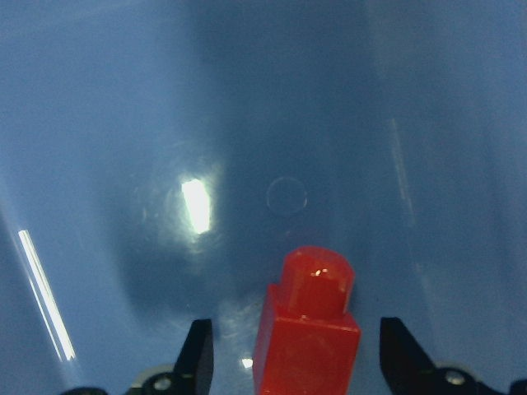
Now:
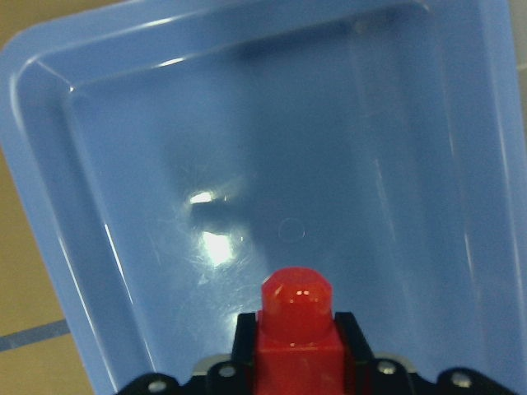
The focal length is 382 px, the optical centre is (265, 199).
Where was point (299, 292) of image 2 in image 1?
moved
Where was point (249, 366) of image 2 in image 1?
on the gripper
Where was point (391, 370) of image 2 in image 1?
on the gripper
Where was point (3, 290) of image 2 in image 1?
out of view
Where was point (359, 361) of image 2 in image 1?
on the gripper
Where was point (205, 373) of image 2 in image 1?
on the gripper
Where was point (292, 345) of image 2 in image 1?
on the gripper
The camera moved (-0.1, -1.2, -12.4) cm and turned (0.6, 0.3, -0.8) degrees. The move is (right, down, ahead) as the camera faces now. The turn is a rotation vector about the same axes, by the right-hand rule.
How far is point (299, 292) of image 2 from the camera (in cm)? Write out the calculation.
Match in image 1: it moved, so can't triangulate
Depth ≈ 13.4 cm
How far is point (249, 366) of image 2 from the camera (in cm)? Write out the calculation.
Match in image 1: it moves with the camera, so can't triangulate
Depth ≈ 11.6 cm
